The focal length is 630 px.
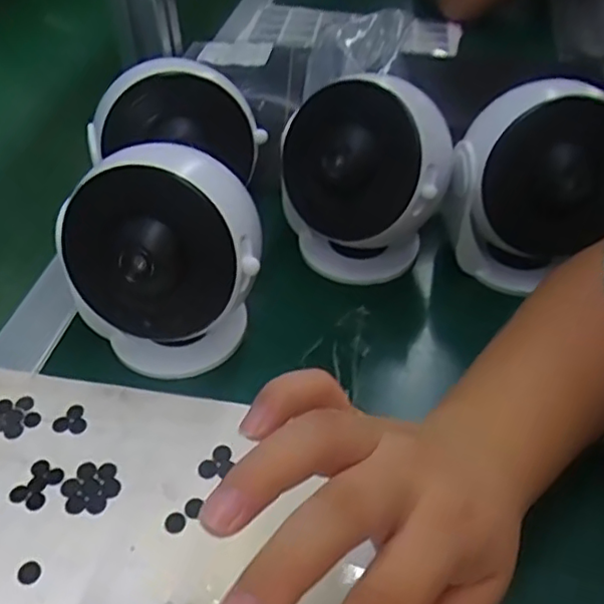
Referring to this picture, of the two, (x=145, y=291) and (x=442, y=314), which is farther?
(x=442, y=314)

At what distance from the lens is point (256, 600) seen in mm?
157

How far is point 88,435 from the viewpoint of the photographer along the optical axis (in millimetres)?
352

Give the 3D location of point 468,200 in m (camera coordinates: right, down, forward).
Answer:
(0.102, -0.063, 0.390)

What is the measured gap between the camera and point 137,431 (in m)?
0.35

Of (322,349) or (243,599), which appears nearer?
(243,599)

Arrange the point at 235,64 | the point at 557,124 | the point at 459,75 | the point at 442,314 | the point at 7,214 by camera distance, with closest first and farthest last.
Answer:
the point at 557,124
the point at 442,314
the point at 235,64
the point at 459,75
the point at 7,214

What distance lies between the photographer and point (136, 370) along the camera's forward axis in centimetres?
38.7

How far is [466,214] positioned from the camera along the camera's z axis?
0.40 metres

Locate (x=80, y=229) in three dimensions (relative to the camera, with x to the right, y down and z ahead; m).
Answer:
(-0.118, -0.039, 0.338)

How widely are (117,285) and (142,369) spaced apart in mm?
64

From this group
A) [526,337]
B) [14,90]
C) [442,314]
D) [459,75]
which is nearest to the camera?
[526,337]

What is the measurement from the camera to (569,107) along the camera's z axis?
0.38m

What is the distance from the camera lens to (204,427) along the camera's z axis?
0.35 meters

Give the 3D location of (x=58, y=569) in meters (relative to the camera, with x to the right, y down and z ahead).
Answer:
(-0.115, 0.126, 0.300)

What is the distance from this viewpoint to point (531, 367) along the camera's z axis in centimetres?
27.7

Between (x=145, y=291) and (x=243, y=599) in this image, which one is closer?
(x=243, y=599)

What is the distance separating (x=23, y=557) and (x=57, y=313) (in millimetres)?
150

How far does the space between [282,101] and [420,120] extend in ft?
0.48

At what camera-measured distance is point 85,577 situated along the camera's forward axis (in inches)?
11.69

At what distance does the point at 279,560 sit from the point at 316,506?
17 millimetres

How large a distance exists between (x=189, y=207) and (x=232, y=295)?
0.171ft

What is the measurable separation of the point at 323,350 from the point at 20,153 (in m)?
1.31
